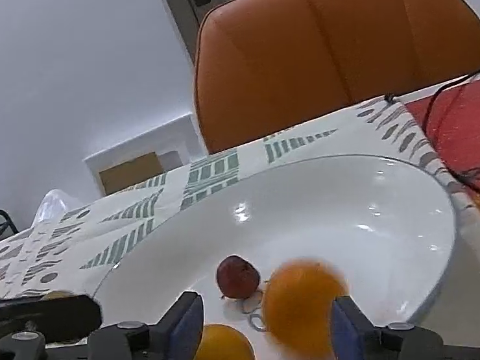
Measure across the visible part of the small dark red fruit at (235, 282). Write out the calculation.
Real span: about 2.4 cm
Endpoints: (228, 297), (246, 260)
Span in pixels = sqrt((246 - 228)^2 + (297 - 260)^2) = 41 px
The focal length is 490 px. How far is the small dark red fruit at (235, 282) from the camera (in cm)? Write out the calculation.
Depth = focal length * real span / span in pixels = 490 * 2.4 / 41 = 28.7 cm
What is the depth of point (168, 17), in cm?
161.1
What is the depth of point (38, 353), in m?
0.08
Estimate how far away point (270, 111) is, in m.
0.73
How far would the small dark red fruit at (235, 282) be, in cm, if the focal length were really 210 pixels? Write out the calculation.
Depth = focal length * real span / span in pixels = 210 * 2.4 / 41 = 12.3 cm
